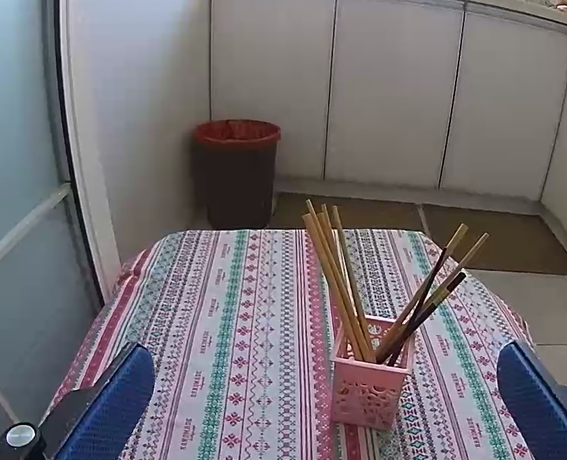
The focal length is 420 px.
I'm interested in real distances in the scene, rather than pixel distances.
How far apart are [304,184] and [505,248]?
715 millimetres

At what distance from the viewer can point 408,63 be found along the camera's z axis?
120.4 centimetres

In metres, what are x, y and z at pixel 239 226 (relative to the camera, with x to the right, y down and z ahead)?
(-0.134, -0.010, 1.276)

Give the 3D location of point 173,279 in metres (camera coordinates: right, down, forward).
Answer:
(-0.173, 0.076, 0.645)

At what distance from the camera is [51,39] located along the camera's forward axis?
0.415 m

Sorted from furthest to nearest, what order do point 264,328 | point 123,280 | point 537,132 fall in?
1. point 537,132
2. point 123,280
3. point 264,328

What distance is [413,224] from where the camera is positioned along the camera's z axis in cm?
133.5

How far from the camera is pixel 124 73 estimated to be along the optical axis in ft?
2.540

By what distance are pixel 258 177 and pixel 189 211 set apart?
243 millimetres

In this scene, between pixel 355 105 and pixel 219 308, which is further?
pixel 355 105

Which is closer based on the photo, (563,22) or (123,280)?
(123,280)

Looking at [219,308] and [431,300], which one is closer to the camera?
[431,300]

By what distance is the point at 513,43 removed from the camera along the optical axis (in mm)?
1102

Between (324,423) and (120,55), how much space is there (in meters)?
0.736

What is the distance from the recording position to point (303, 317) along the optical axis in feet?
1.875

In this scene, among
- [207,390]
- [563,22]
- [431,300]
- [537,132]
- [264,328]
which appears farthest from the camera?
[537,132]

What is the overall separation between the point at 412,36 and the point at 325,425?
114.8 cm

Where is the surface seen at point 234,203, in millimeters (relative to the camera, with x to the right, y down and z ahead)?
(-144, -76, 1231)

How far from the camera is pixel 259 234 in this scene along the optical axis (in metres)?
0.749

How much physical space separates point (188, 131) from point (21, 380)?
92.2 centimetres

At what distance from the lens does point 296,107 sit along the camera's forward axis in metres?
1.334

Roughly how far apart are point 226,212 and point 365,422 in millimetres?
916

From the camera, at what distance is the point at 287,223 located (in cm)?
133.3
